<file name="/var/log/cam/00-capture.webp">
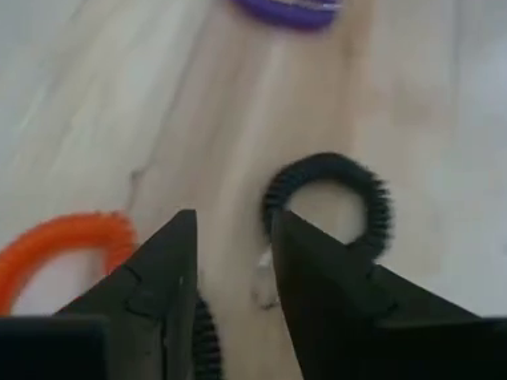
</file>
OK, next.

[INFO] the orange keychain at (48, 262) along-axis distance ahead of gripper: 0.026 m
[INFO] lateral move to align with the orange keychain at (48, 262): 0.060 m to the left
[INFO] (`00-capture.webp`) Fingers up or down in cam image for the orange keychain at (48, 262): down
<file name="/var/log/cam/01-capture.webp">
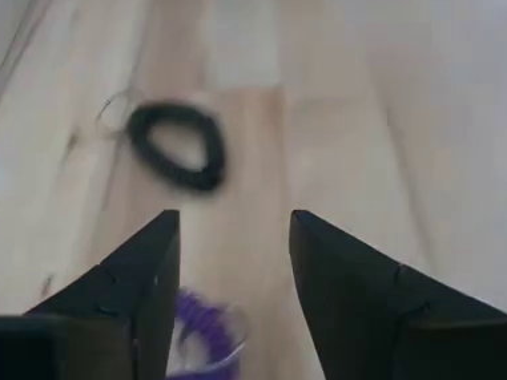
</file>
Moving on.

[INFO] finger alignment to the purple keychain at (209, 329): 0.006 m to the left; 0.049 m down
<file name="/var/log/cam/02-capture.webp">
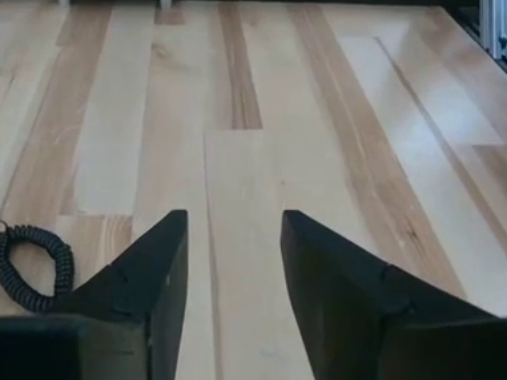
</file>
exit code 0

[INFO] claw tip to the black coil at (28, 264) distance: 0.161 m
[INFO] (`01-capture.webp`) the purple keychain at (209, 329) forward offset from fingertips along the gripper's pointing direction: 0.020 m
